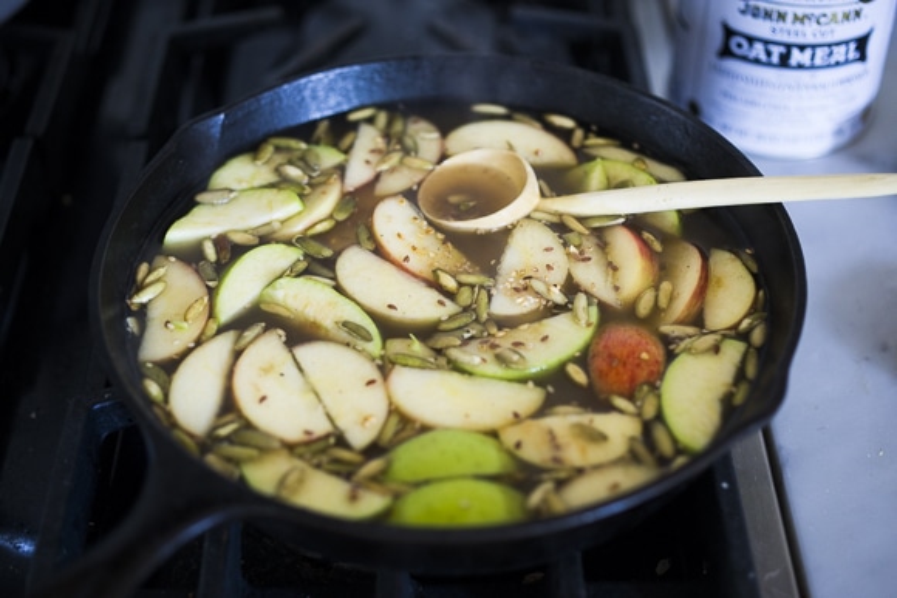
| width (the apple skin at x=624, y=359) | 3.6 centimeters |
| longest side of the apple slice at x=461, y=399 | 6.7 centimeters |
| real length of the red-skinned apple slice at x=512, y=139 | 6.7 centimeters |
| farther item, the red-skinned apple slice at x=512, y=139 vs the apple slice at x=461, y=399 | The red-skinned apple slice |
